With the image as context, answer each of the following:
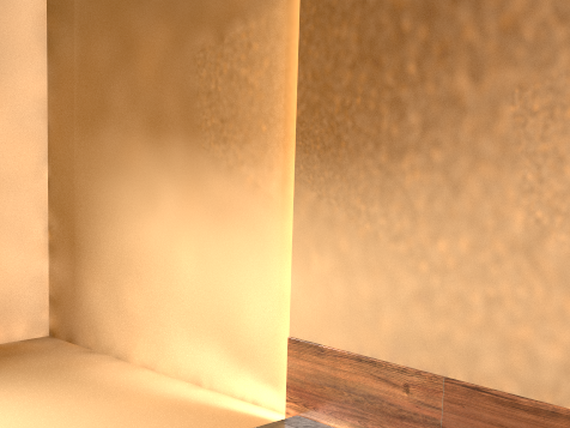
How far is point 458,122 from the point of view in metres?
3.69

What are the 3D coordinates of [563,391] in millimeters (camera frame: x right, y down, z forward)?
(926, 590, 3444)

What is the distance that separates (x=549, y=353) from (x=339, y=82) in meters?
1.32

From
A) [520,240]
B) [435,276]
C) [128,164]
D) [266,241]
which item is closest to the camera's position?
[520,240]

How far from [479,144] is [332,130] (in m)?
0.69

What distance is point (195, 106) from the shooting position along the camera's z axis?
15.6 ft

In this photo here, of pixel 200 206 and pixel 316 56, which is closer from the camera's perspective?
pixel 316 56

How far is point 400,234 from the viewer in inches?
154

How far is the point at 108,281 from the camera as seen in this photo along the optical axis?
527 centimetres

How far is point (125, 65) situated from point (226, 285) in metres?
1.17

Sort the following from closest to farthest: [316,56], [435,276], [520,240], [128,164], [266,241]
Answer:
[520,240] → [435,276] → [316,56] → [266,241] → [128,164]

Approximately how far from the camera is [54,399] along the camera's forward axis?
15.1 ft

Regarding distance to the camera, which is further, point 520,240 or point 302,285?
point 302,285

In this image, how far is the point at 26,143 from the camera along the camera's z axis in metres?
5.44

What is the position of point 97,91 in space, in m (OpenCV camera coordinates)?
(-0.88, -0.58, 5.21)

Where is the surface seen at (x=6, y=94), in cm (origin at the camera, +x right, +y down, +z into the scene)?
(-134, -57, 534)

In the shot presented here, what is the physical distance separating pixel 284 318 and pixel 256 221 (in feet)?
1.40

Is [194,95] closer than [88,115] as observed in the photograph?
Yes

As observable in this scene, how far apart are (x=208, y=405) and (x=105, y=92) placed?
1.60 metres

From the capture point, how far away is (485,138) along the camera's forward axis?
361 cm

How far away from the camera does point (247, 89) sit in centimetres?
451

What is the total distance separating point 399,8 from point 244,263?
4.41ft

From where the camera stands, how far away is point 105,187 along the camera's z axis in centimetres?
522
